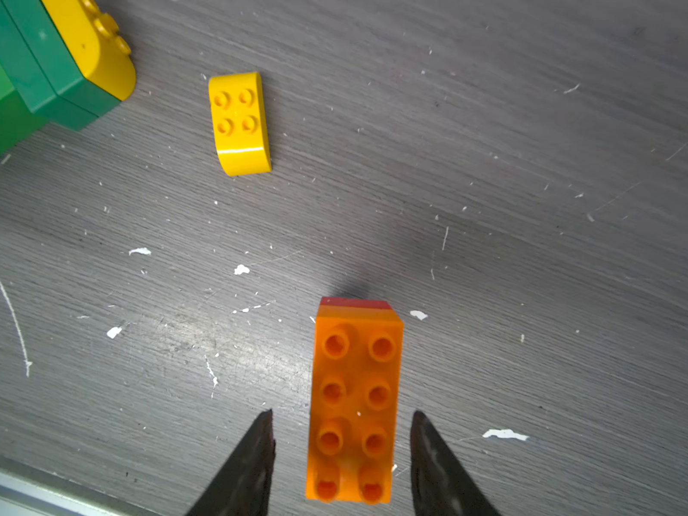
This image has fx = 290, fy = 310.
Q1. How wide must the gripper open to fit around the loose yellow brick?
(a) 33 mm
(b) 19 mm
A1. (a)

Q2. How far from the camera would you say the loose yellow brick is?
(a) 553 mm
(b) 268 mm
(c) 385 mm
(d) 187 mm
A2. (d)

